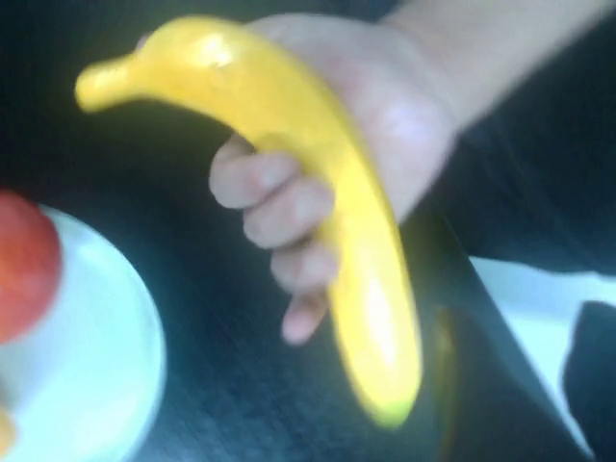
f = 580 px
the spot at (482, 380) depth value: 86 mm.
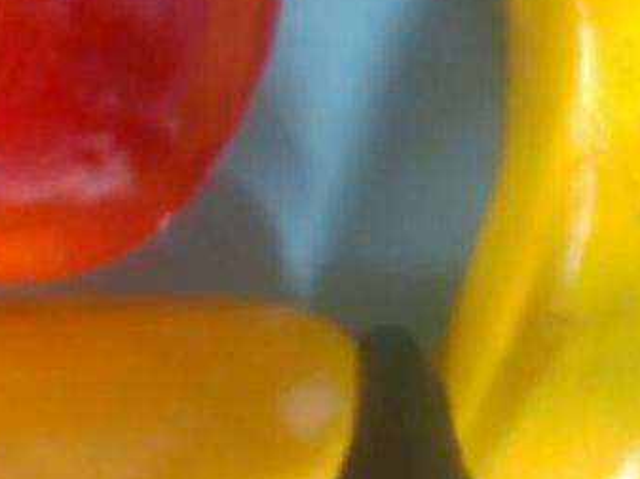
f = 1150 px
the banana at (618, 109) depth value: 100 mm.
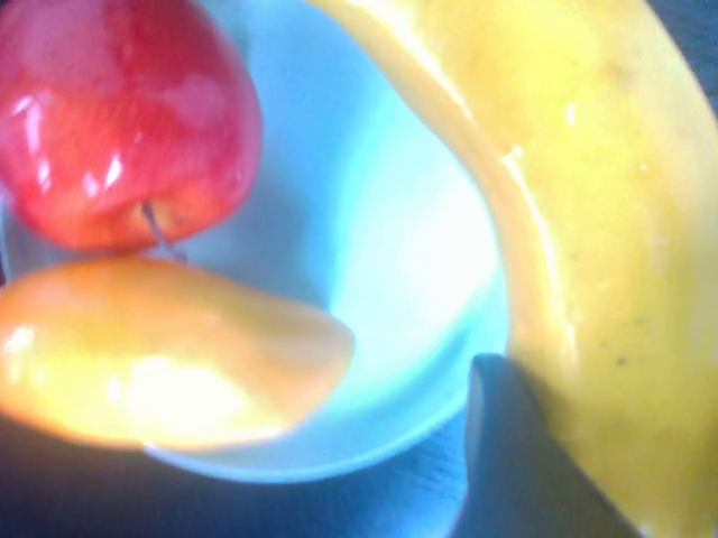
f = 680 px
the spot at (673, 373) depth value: 88 mm.
